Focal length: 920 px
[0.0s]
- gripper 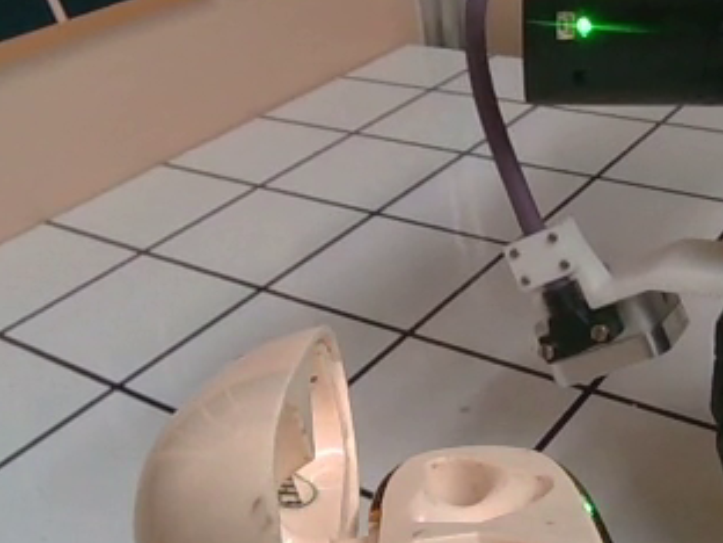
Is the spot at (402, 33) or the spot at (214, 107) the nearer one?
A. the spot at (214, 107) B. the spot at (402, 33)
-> A. the spot at (214, 107)
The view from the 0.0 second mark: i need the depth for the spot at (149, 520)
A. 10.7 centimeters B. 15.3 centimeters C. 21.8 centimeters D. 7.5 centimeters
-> D. 7.5 centimeters
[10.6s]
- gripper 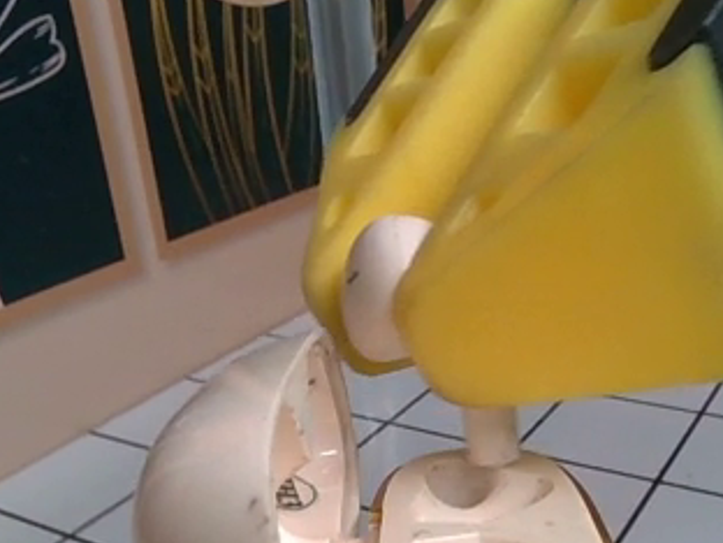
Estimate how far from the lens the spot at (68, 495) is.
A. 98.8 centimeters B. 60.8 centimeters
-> B. 60.8 centimeters
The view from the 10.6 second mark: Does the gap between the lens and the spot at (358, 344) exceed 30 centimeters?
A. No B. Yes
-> A. No
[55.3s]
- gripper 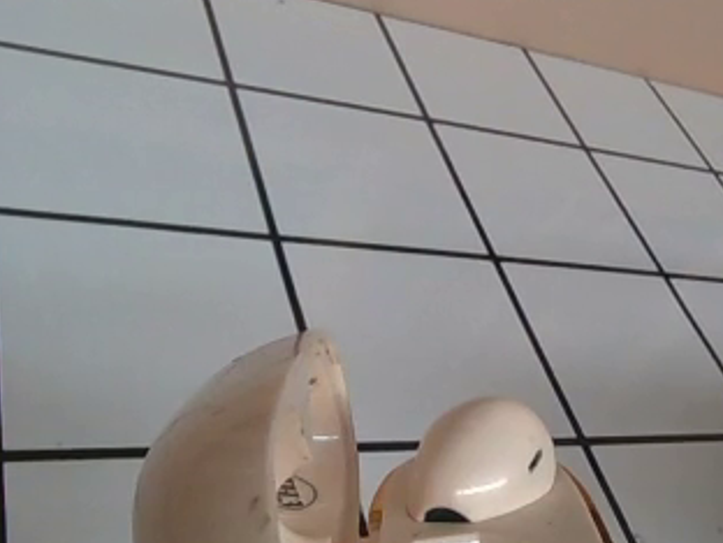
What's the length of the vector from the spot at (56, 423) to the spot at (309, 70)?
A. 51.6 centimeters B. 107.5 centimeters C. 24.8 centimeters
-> C. 24.8 centimeters
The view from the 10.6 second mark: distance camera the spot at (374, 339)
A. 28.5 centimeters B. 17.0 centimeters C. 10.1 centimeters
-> C. 10.1 centimeters
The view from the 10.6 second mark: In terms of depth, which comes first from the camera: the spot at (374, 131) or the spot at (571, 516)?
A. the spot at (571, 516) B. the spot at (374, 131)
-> A. the spot at (571, 516)
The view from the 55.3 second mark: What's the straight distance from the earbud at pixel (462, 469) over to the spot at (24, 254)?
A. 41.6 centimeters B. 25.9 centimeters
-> B. 25.9 centimeters
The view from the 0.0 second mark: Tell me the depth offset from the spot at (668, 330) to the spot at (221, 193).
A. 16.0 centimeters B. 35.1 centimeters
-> B. 35.1 centimeters
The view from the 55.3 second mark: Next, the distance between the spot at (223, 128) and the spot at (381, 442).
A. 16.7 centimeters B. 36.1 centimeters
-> A. 16.7 centimeters
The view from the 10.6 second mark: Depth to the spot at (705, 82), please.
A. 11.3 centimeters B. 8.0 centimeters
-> B. 8.0 centimeters
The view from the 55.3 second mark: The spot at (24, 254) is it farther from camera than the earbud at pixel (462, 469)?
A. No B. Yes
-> B. Yes
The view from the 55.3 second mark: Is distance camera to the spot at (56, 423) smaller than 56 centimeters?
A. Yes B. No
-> A. Yes
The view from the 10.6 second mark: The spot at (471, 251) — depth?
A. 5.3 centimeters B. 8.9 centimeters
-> B. 8.9 centimeters
